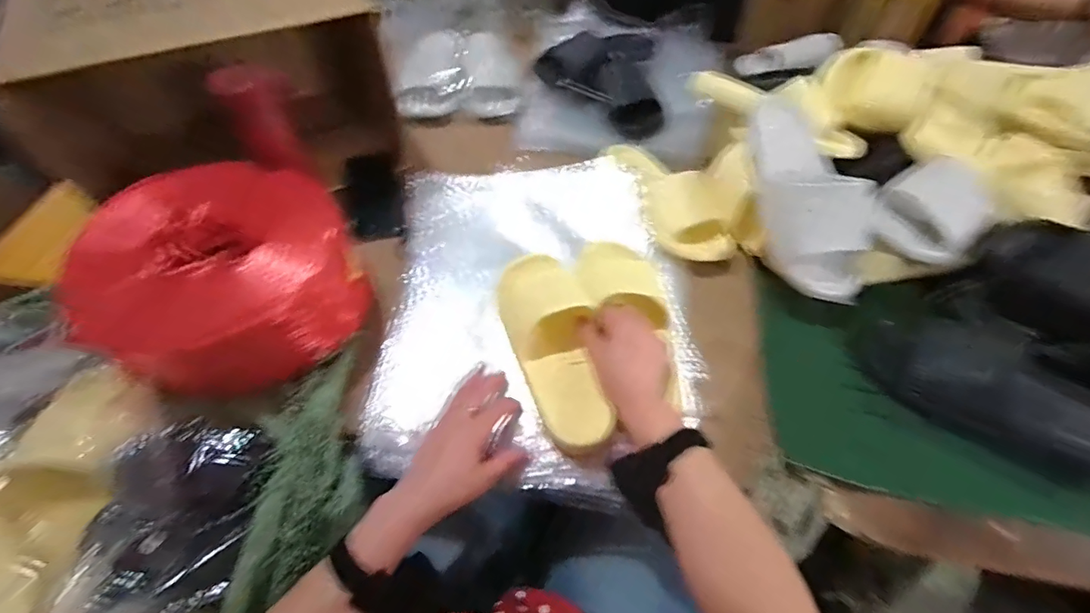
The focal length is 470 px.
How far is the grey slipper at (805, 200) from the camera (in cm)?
59.0
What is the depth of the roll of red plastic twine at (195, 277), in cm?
55.7
